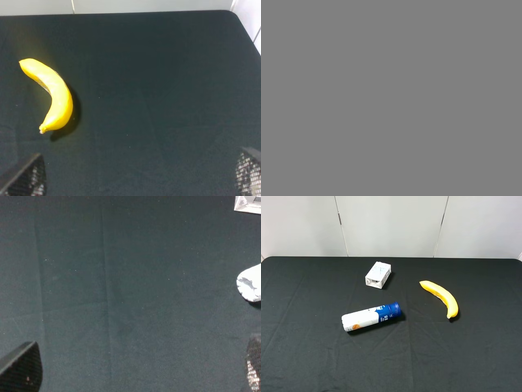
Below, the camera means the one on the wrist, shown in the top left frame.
What's the range from the camera to the black cloth @ column 163, row 102 (mm)? A rough figure will do. Just the number.
464
What's the range from the camera to the banana @ column 55, row 96 (mm)? A rough figure will do. Just the number.
411
What's the range from the camera to the spot at column 42, row 183 (mm)? A rough figure will do. Just the number.
120
What's the range from the camera to the spot at column 181, row 56 (mm)? A rough figure will do. Just the number.
544
